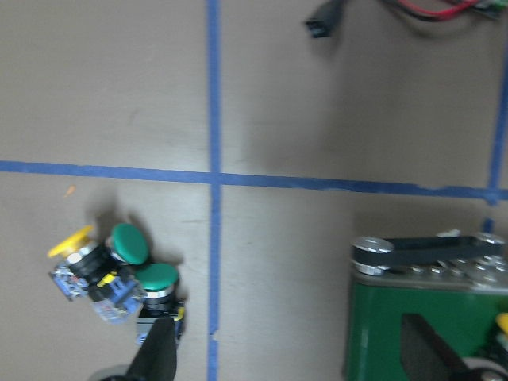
Edge to edge, the green button near <129, 242> spans 3.8 centimeters.
The green button near <129, 242> appears at a camera distance of 31.2 centimeters.
